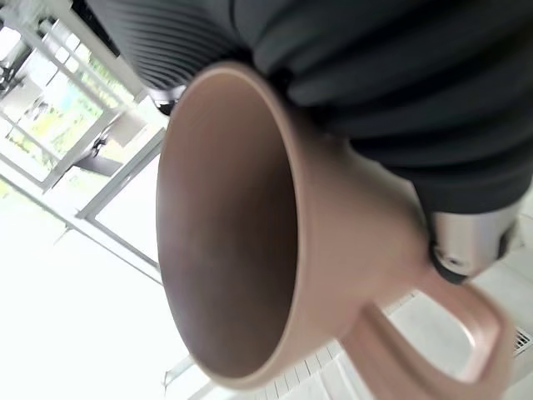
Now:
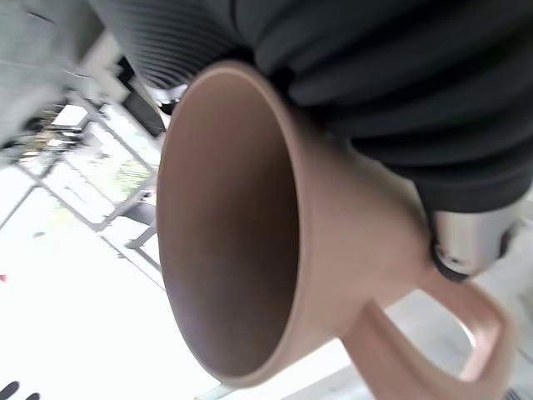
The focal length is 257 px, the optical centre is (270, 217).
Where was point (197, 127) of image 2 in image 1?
moved
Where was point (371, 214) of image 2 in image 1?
moved
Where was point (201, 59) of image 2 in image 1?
on the gripper
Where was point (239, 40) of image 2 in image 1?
on the gripper
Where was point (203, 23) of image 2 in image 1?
on the gripper
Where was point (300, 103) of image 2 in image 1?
on the gripper
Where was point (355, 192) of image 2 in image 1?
moved
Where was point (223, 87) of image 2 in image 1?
moved
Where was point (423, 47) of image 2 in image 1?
on the gripper
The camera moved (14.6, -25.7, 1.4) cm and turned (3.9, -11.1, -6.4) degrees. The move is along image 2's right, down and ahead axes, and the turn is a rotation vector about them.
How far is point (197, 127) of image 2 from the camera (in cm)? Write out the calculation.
Same point in image 1: it moved, so can't triangulate
Estimated depth ≈ 9.8 cm
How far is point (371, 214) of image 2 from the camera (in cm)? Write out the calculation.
Same point in image 1: it moved, so can't triangulate
Estimated depth ≈ 6.9 cm
